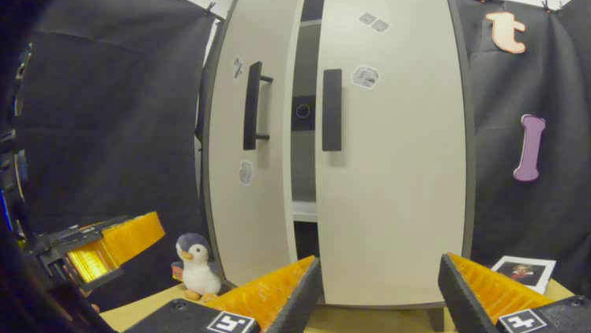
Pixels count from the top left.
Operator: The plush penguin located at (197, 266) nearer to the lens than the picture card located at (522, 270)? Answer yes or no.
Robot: No
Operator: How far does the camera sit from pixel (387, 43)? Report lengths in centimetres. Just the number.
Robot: 36.0
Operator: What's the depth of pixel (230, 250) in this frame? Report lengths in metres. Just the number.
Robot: 0.519
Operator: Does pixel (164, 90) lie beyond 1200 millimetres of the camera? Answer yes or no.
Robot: No
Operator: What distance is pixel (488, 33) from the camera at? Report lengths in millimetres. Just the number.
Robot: 687
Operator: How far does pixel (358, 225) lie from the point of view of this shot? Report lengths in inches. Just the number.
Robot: 15.1
